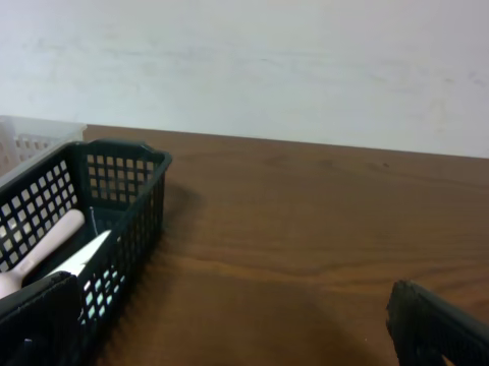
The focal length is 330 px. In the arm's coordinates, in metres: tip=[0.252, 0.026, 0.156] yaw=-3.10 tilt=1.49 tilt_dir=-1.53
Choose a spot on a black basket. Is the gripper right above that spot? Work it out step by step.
Black basket: at (99, 177)
Going straight down, the gripper lands: below the image
Error right in the image ≈ -0.155 m
Error up in the image ≈ 0.270 m
Image right, in the arm's axes = (cos(yaw), sin(yaw)) = (cos(-3.10), sin(-3.10)) = (-0.999, -0.042)
Image up, in the arm's axes = (-sin(yaw), cos(yaw)) = (0.042, -0.999)
Move = error right × image right + error up × image up = -0.155 × (-0.999, -0.042) + 0.270 × (0.042, -0.999) = (0.166, -0.263) m
Goal = tip + move = (0.252, 0.026) + (0.166, -0.263) = (0.418, -0.237) m
Length of the move = √(0.166² + (-0.263)²) = 0.311 m
Lined up (within 0.02 m)? 0.311 ≥ 0.02, so no
